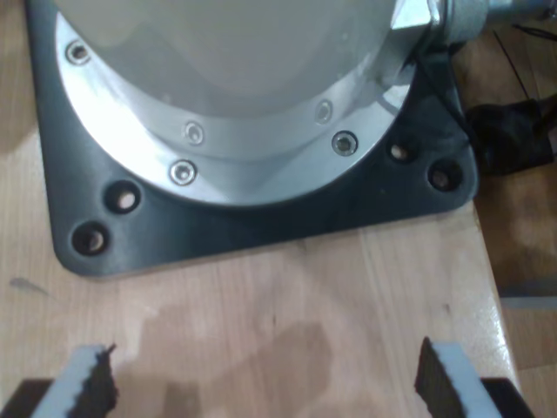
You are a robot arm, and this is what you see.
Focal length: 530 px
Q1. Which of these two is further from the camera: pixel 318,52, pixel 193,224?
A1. Pixel 193,224

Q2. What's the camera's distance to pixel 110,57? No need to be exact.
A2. Approx. 4 inches

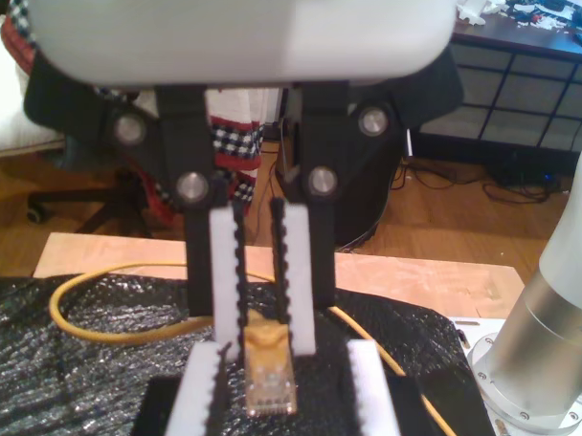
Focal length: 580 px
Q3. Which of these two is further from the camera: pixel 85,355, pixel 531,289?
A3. Pixel 531,289

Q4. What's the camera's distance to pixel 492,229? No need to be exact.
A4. Approx. 93 inches

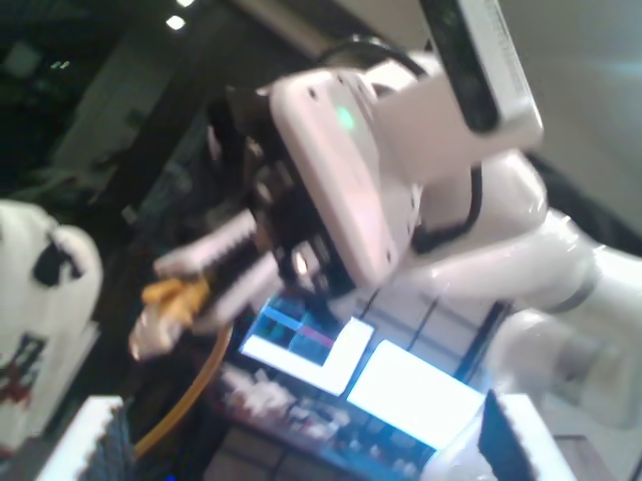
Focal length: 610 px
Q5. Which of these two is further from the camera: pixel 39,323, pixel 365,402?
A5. Pixel 365,402

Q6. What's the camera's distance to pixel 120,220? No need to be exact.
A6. Approx. 121 inches

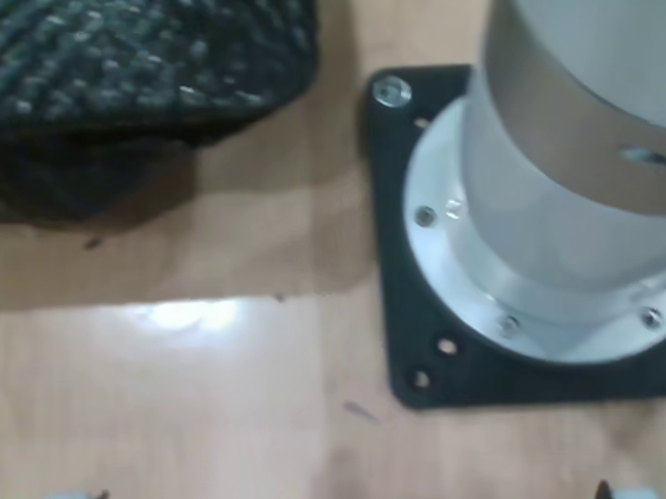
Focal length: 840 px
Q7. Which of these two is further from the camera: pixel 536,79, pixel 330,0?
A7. Pixel 330,0

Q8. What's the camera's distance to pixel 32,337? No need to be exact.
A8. Approx. 13 inches

